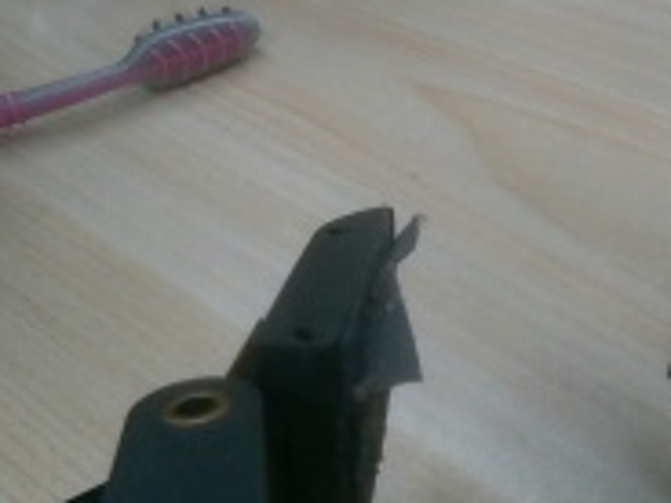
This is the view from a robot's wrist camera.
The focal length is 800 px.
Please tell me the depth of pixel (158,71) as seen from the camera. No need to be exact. Pixel (158,71) lies at roughly 19 centimeters from the camera.
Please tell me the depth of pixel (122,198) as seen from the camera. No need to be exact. Pixel (122,198) lies at roughly 18 centimeters from the camera.
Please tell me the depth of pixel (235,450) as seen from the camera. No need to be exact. Pixel (235,450) lies at roughly 6 centimeters from the camera.
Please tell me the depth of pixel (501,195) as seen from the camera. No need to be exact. Pixel (501,195) lies at roughly 15 centimeters from the camera.
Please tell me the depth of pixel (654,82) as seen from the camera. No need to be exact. Pixel (654,82) lies at roughly 16 centimeters from the camera.
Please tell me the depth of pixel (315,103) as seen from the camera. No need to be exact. Pixel (315,103) lies at roughly 18 centimeters from the camera.
